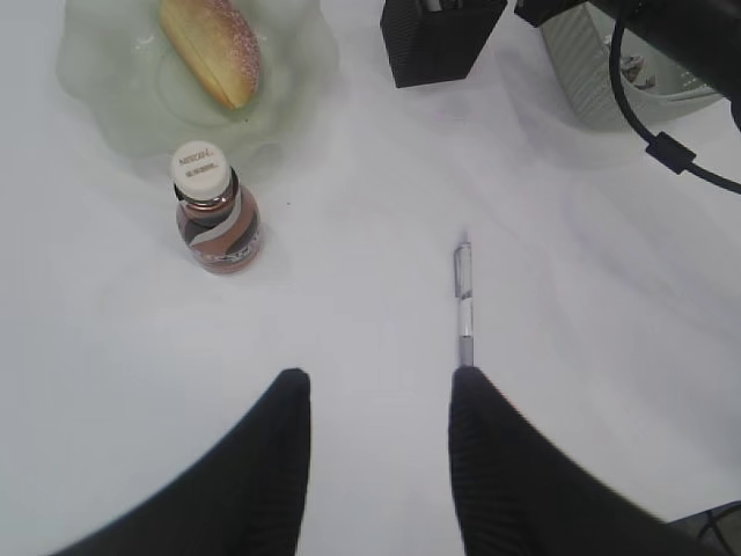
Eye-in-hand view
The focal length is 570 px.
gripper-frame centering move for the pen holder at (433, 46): 0.05 meters right, 0.07 meters up
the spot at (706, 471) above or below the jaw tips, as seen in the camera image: below
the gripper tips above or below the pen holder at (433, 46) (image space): below
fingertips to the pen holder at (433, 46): 0.42 meters
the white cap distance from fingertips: 0.24 meters
